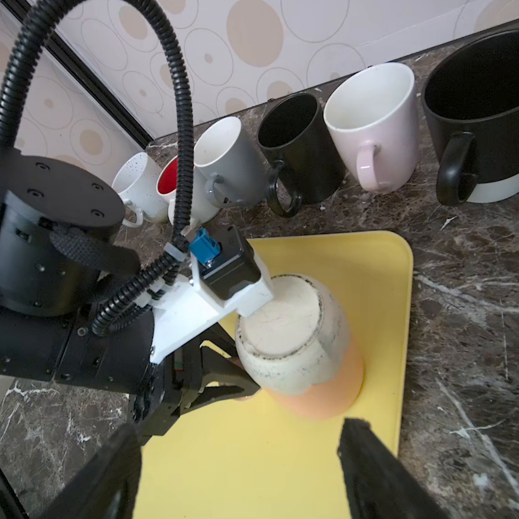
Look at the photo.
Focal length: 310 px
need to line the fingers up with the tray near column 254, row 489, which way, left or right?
right

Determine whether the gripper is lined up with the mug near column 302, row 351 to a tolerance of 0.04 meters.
No.

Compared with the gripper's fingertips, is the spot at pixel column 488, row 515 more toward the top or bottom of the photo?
Bottom.

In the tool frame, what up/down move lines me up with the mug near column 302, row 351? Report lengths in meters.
down 0.055

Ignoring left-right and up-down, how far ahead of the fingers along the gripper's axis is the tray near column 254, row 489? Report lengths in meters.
0.098

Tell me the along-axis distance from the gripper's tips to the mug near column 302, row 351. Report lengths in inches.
3.7

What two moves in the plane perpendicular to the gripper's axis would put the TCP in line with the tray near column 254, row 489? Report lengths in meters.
right 0.014, down 0.207

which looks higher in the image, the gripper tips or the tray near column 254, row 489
The gripper tips.

